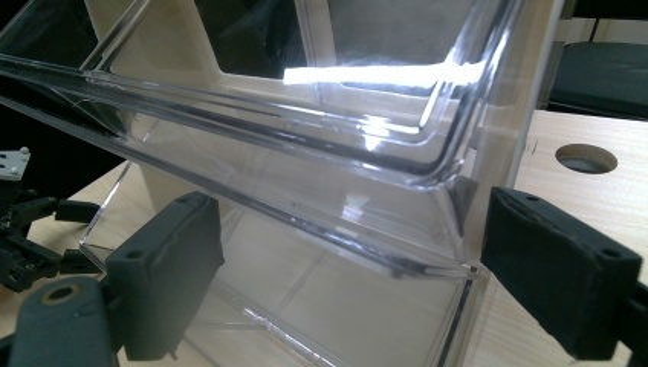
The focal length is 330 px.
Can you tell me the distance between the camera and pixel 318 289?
0.272 meters

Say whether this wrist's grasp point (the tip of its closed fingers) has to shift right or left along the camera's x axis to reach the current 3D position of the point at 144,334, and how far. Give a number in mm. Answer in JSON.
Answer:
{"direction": "left", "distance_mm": 45}

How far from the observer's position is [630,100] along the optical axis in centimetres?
81.0

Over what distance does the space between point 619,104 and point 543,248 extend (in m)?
1.038

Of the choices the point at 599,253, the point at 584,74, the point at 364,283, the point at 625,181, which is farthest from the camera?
the point at 584,74

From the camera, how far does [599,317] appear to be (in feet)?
0.212

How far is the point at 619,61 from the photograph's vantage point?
96.1 cm

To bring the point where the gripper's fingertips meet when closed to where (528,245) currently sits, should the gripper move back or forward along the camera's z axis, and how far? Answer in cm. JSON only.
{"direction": "back", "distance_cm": 3.4}

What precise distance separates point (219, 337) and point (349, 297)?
10.5cm

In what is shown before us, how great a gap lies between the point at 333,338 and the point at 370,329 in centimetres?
2.7

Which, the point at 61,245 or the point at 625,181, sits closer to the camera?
the point at 625,181

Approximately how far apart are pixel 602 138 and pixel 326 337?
1.160 ft

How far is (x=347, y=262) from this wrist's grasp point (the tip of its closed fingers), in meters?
0.186

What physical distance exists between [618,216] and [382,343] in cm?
22.6

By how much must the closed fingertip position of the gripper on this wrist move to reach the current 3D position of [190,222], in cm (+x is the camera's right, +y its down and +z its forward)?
(-4.1, 0.3, -3.3)

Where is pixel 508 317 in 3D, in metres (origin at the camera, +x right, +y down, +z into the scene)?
(0.128, 0.093, 0.229)

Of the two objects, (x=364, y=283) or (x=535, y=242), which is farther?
(x=364, y=283)

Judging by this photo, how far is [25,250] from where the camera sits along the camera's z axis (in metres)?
0.297

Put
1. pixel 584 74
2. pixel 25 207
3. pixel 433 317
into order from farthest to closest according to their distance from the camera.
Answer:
pixel 584 74 > pixel 25 207 > pixel 433 317

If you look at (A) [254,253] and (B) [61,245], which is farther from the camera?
(B) [61,245]

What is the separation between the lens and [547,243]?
0.240ft

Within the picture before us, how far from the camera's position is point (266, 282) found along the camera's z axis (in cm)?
28.6

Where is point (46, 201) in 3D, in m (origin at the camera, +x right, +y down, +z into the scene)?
(-0.321, 0.021, 0.382)

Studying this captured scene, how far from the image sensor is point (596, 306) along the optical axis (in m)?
0.064

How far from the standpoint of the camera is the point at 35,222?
423 millimetres

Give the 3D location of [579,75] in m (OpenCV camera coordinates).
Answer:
(0.736, -0.308, 0.945)

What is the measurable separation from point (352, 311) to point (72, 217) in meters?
0.355
